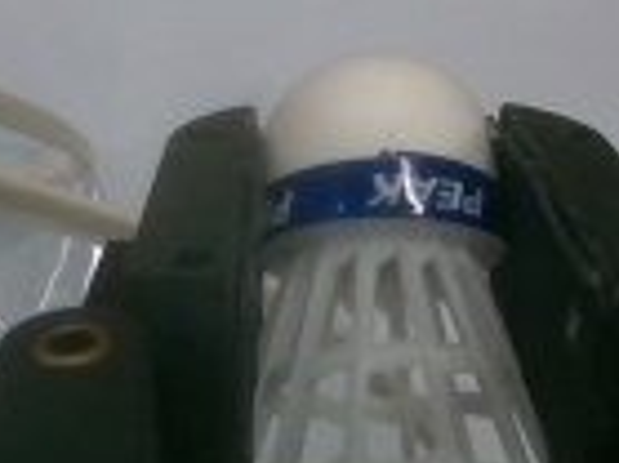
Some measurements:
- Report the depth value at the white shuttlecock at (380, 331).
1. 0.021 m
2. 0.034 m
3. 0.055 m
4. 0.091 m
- 4.
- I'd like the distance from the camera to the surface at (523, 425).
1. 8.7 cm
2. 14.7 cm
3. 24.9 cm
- 1.
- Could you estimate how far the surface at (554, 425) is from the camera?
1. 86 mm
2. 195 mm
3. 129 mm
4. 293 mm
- 1.
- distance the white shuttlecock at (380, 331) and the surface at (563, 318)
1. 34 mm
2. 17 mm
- 2.
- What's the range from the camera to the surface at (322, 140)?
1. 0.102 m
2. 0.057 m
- 1.
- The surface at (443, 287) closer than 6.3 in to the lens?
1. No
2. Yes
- 2.
